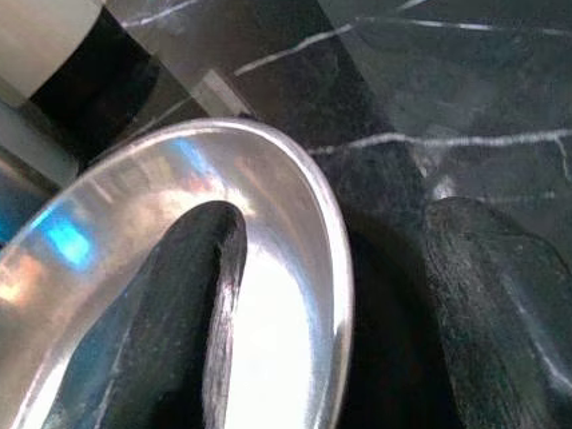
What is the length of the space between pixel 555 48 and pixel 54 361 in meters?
0.21

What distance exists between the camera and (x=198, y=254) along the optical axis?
75mm

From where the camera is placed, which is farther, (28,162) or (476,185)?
(28,162)

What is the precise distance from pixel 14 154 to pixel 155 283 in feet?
0.74

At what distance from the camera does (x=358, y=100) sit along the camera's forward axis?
0.21m

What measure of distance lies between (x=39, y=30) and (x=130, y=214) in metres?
0.18

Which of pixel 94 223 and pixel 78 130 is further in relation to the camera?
pixel 78 130

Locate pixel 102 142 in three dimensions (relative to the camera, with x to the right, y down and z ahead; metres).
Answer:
(-0.112, -0.044, 0.320)

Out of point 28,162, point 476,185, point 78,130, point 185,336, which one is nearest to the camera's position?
point 185,336

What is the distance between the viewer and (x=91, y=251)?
221 mm

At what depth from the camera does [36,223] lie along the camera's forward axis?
220 millimetres

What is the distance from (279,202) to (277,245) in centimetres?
1.4

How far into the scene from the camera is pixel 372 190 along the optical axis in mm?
175

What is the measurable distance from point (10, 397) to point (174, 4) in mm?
300

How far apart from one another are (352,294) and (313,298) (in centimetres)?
3.3

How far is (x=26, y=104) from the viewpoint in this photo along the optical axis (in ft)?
0.95

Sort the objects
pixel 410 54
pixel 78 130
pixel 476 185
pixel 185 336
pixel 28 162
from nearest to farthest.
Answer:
1. pixel 185 336
2. pixel 476 185
3. pixel 410 54
4. pixel 28 162
5. pixel 78 130

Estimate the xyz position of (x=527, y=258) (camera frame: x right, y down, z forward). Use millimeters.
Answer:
(32, 6, 72)

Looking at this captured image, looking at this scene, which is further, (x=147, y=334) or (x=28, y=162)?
(x=28, y=162)

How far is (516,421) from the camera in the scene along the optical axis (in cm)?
6.2

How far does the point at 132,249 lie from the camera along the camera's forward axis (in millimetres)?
216

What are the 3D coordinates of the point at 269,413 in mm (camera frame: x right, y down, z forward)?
(-5, 55, 147)

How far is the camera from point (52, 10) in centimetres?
34.1
